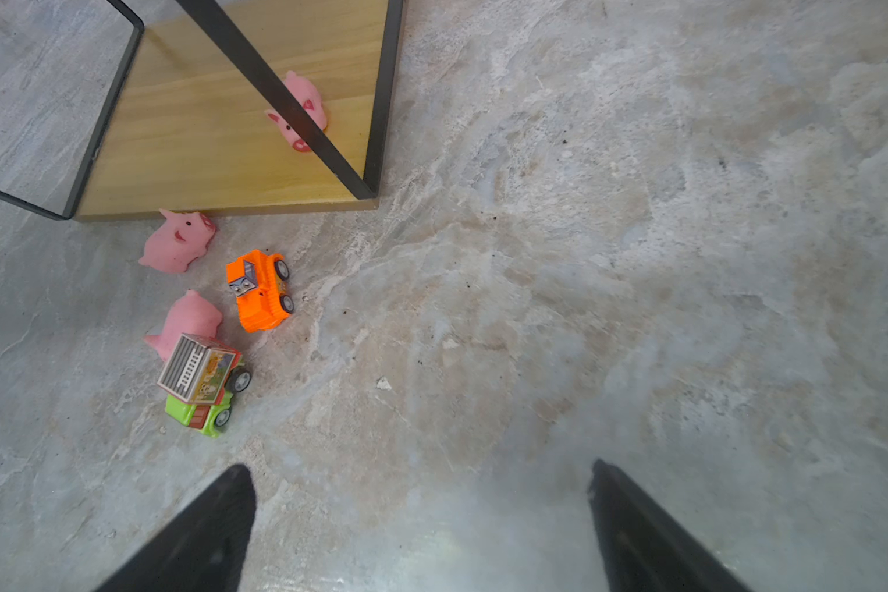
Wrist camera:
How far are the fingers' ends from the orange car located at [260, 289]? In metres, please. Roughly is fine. 0.17 metres
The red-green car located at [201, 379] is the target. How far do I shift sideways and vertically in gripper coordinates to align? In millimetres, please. left 118 millimetres and down 62 millimetres
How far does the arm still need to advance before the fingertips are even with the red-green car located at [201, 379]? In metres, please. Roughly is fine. 0.10 metres
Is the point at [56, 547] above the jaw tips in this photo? no
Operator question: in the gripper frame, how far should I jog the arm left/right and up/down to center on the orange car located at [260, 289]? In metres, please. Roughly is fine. left 0.09 metres and down 0.03 metres
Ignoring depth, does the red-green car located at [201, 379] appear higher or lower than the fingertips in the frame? higher
